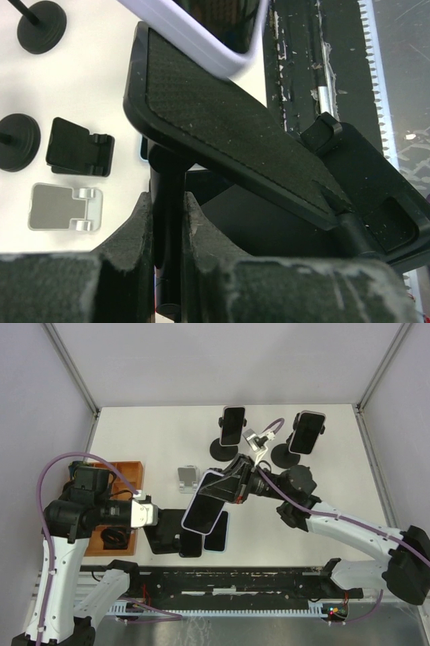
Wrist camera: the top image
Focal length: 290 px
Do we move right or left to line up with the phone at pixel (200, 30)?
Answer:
That's right.
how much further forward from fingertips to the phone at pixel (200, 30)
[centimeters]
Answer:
3.1 cm.
